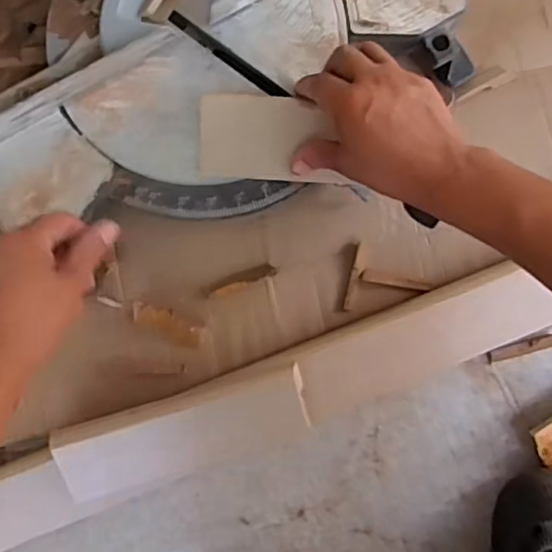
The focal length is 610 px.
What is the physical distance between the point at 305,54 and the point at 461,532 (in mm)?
460

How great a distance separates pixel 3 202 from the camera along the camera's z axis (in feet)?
1.647

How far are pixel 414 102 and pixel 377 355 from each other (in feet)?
0.824

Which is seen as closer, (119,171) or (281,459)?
(119,171)

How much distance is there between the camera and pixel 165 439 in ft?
1.918

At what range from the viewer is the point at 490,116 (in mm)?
577

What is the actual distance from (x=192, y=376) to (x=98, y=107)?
25.8 centimetres

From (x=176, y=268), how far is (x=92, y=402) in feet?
0.468

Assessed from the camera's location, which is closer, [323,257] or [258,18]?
[258,18]

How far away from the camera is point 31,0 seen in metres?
0.564

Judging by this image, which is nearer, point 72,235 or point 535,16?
point 72,235

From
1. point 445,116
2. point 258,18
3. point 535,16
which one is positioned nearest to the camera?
point 445,116

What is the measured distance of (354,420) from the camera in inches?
23.40

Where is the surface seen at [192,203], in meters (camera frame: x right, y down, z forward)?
(-0.073, -0.066, 0.532)

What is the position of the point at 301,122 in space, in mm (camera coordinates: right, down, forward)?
(23, -138, 524)

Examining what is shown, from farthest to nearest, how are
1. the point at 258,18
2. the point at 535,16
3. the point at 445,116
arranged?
1. the point at 535,16
2. the point at 258,18
3. the point at 445,116

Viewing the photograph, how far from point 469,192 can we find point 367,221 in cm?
19.7

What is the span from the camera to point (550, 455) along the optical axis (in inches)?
22.82

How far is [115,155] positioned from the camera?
504mm

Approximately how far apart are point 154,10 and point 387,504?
0.492 meters

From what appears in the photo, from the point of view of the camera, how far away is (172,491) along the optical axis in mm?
604

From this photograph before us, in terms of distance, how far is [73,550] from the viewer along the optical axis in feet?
1.975

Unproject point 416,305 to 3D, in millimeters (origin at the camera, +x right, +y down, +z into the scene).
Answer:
(131, 24, 573)
